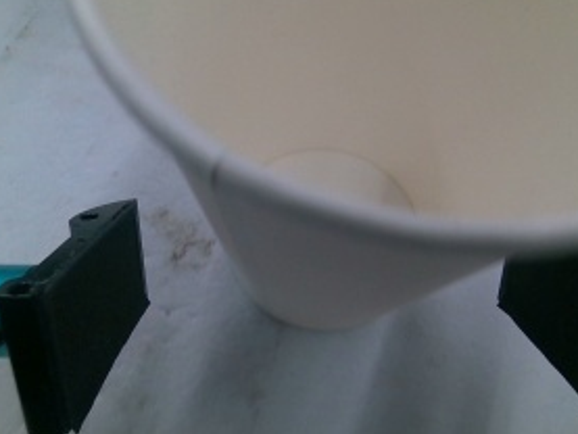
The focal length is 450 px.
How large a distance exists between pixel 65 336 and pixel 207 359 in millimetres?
53

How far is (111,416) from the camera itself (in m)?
0.109

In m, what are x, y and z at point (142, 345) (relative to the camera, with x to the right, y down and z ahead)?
(-0.038, 0.033, 0.116)

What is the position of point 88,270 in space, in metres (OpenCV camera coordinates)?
(-0.033, 0.009, 0.075)

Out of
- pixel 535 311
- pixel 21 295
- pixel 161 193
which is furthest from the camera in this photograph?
pixel 161 193

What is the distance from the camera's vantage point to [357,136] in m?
0.133

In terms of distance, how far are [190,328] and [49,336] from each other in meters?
0.057

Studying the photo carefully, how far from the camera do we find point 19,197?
132 millimetres

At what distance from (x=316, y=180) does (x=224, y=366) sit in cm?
6.0

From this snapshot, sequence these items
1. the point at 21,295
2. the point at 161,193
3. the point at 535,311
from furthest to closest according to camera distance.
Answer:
1. the point at 161,193
2. the point at 535,311
3. the point at 21,295

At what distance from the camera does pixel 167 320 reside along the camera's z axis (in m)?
0.119

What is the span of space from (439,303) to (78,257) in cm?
9.4

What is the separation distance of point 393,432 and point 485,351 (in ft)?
0.109

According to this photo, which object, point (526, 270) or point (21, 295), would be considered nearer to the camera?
point (21, 295)

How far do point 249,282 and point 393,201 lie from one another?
2.06 inches

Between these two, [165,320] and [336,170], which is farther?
[336,170]

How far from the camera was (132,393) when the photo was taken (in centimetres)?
11.1

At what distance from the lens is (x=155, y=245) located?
0.420 ft

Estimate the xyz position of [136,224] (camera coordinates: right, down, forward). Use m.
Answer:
(-0.032, 0.002, 0.095)

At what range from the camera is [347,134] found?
0.134m

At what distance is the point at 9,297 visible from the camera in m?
0.062

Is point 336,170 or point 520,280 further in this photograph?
point 336,170

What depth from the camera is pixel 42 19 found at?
6.38 inches
